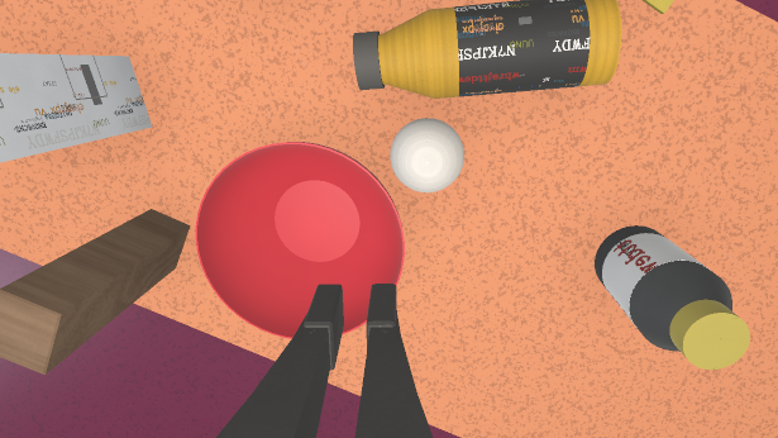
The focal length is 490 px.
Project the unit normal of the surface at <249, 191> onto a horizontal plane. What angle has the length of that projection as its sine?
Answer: 49°
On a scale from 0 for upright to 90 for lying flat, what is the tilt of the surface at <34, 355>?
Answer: 90°
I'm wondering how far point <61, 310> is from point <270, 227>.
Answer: 12.6 cm
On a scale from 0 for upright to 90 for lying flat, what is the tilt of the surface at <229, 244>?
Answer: 33°
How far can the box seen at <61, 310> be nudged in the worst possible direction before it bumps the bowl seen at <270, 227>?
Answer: 2.7 cm
